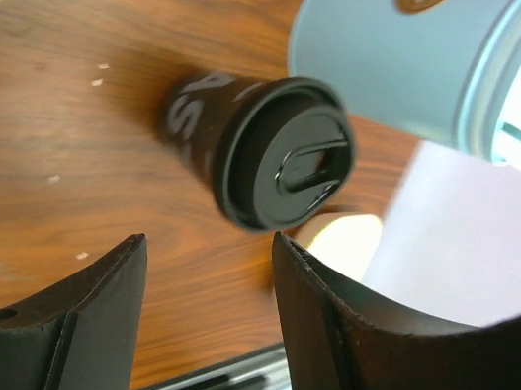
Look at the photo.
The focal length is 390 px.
Planning a pinch grasp: is the black lid at x=294, y=154 narrower than the 6 inches finger gap? Reply YES or NO.
Answer: YES
What's the z-distance of the black lid at x=294, y=154 from the camera?
Answer: 7.5 inches
